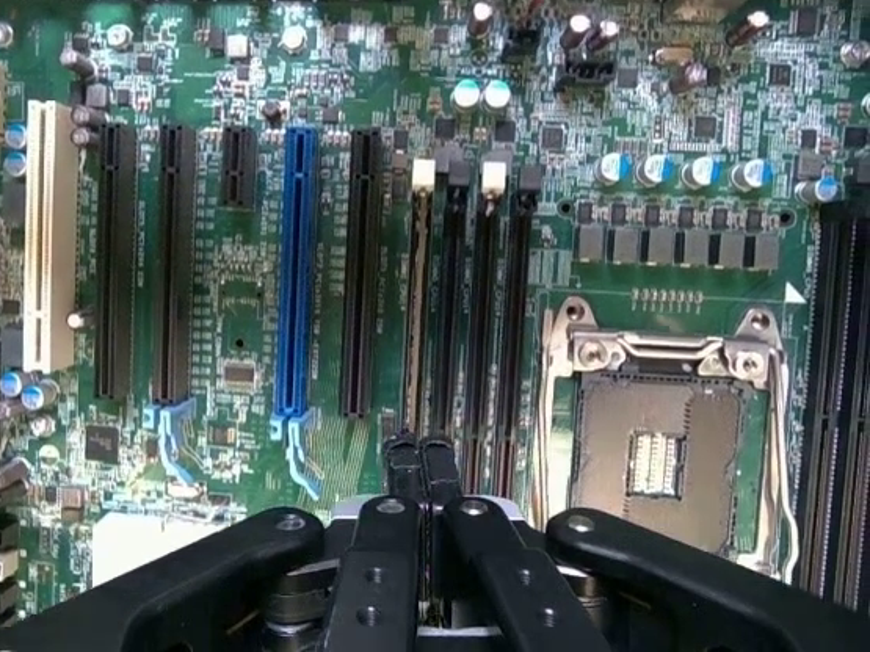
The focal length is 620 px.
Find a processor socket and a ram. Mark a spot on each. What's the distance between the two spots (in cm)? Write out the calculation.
Processor socket: pixel (659, 449), depth ≈ 19.3 cm
Ram: pixel (419, 307), depth ≈ 19.6 cm
Gap in the image plane ≈ 8.7 cm
Depth gap = 19.6 - 19.3 = 0.3 cm
Distance = √(gap in the image plane² + depth gap²) = √(8.7² + 0.3²) = 8.7 cm
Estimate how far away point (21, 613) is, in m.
0.22
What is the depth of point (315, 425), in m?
0.20
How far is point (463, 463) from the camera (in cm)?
19.7
